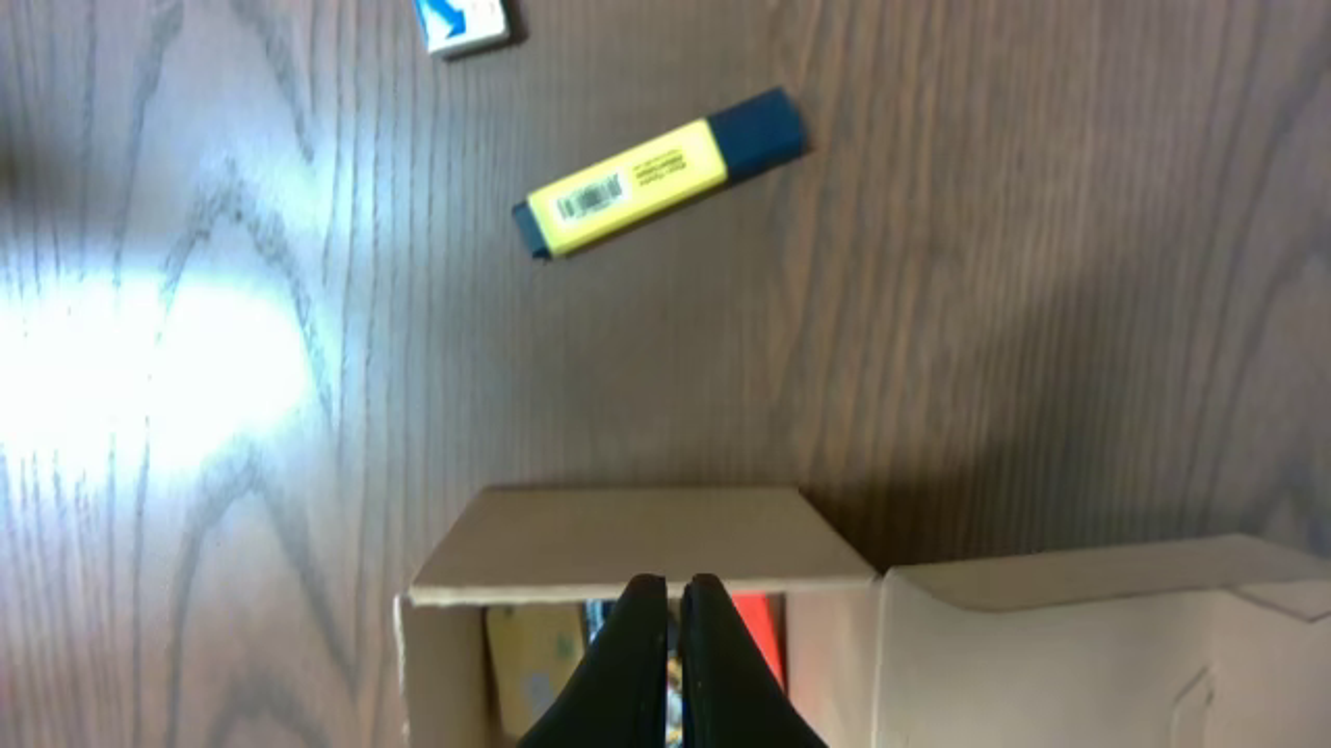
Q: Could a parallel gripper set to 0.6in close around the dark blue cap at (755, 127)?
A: no
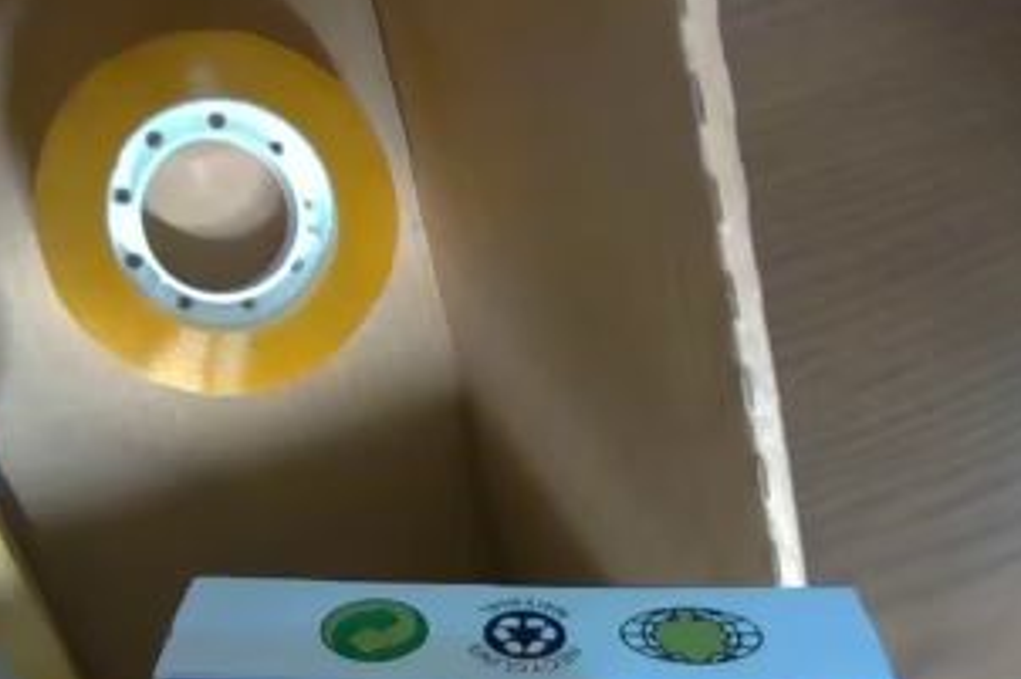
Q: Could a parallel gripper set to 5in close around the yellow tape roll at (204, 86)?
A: yes
